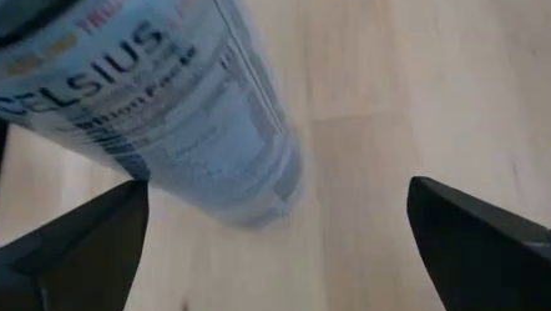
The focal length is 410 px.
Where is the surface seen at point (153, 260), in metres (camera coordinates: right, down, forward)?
(-0.060, 0.051, 0.197)

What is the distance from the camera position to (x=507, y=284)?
79 mm

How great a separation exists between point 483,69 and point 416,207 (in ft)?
0.392

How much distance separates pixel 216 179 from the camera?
0.121m

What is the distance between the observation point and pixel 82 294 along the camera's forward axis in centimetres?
6.9

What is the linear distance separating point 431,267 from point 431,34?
141 millimetres

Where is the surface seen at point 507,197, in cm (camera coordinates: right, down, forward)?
(9.6, 1.7, 17.8)

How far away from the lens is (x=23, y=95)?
61 millimetres

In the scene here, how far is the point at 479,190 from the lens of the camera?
0.592 feet

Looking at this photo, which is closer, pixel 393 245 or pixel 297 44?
pixel 393 245

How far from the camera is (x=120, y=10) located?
2.26 inches

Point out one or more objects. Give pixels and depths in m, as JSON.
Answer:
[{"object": "can", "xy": [92, 56], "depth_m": 0.060}]

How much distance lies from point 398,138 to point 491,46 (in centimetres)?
6.3

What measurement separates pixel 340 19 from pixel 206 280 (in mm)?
149

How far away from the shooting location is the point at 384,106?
0.651ft

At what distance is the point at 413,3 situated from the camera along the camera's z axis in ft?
0.694

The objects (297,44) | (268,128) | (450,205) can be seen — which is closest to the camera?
(450,205)

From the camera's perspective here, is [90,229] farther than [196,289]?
No
